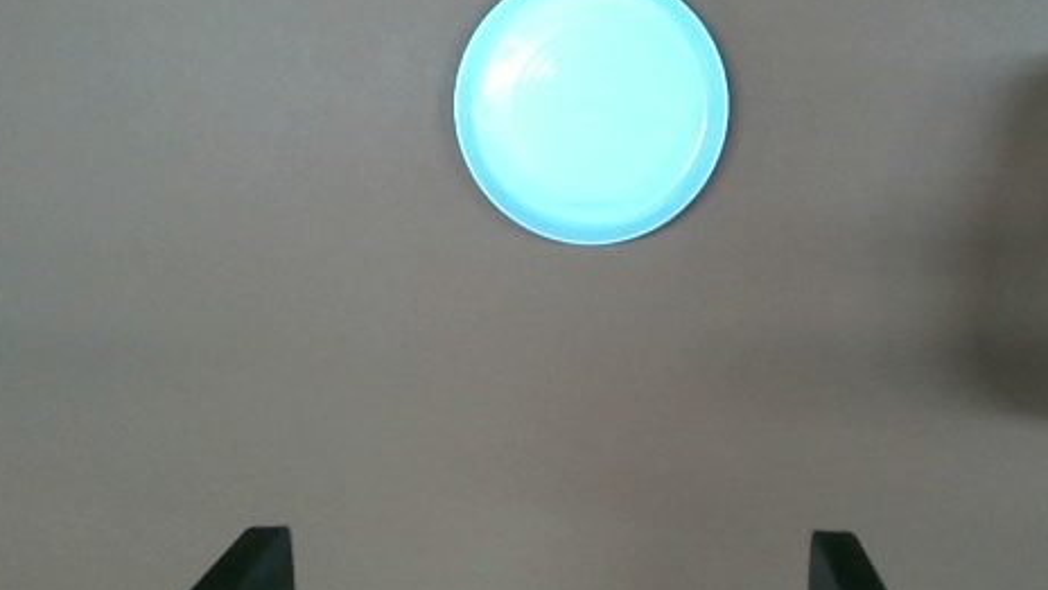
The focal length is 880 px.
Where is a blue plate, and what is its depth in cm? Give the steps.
Pixel: (590, 98)
Opposite edges: (455, 105), (728, 105)
Size in pixels = 728 − 455 = 273 px
Actual size ≈ 18.6 cm
Depth = focal length × actual size / size in pixels = 880 × 18.6 / 273 = 60.0 cm
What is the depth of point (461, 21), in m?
0.61
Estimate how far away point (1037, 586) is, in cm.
64.4
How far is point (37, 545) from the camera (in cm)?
67.9
